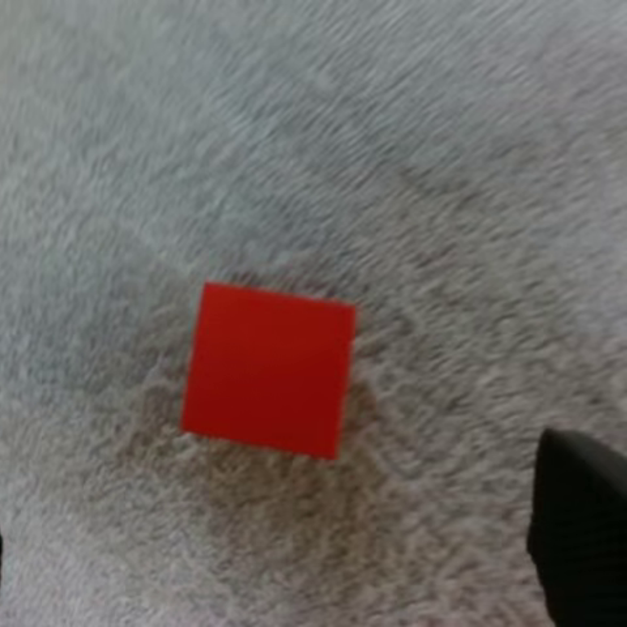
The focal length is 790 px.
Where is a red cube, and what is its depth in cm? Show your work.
Pixel: (271, 359)
Endpoints: (192, 358), (346, 382)
Size in the image = √((346 − 192)² + (382 − 358)²) = 156 px
True size ≈ 3.8 cm
Distance from the camera = focal length × true size / size in the image = 790 × 3.8 / 156 = 19.2 cm
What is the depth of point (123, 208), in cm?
24.0
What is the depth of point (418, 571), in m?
0.223
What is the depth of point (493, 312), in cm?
22.8
